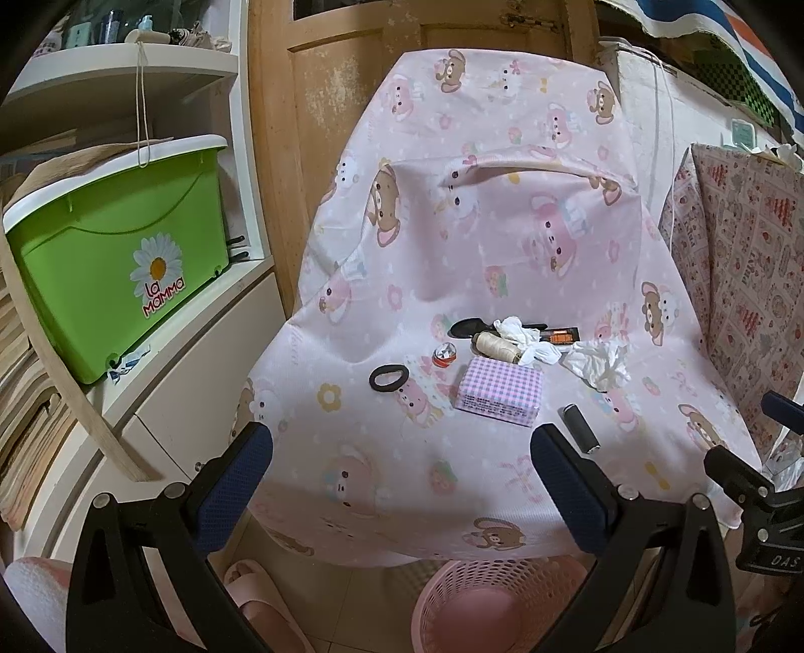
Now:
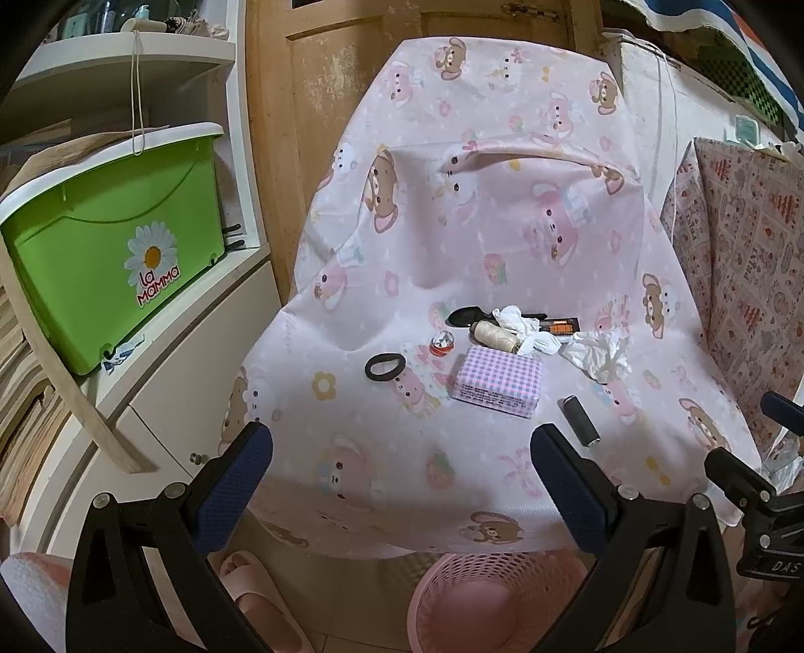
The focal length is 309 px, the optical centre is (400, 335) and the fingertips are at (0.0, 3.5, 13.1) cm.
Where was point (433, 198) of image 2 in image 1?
[435, 212]
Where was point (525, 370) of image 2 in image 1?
[526, 380]
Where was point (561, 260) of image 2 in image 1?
[560, 271]
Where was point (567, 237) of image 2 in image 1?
[566, 248]
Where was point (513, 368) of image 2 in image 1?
[514, 378]
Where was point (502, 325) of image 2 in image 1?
[503, 336]
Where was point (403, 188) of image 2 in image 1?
[405, 203]
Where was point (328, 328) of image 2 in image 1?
[333, 340]
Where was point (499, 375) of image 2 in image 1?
[501, 385]
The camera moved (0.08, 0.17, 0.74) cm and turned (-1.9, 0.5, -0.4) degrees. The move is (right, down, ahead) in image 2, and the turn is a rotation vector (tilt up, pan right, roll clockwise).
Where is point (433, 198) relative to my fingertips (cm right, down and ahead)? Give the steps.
In image 1: (435, 212)
Lens distortion: small
Corrected for the turn = (435, 212) rotated by (1.9, -0.5, 0.4) degrees = (434, 200)
Shift in y = 200 - 198 = 2 px, too small to triangulate
Estimated depth ≈ 27.3 cm
Right of the camera ≈ 3.2 cm
Down from the camera ≈ -13.1 cm
From the fingertips = (right, down, depth) - fingertips = (3.2, -13.1, 27.3) - (0.0, 3.5, 13.1) = (3.2, -16.6, 14.2) cm
Between the fingers? no
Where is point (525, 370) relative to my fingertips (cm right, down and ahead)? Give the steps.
In image 1: (526, 380)
Lens distortion: small
Corrected for the turn = (526, 380) rotated by (1.9, -0.5, 0.4) degrees = (522, 370)
Shift in x = 522 - 525 = -3 px, too small to triangulate
Estimated depth ≈ 25.2 cm
Right of the camera ≈ 10.9 cm
Down from the camera ≈ 3.1 cm
From the fingertips = (right, down, depth) - fingertips = (10.9, 3.1, 25.2) - (0.0, 3.5, 13.1) = (10.9, -0.4, 12.1) cm
Between the fingers? no
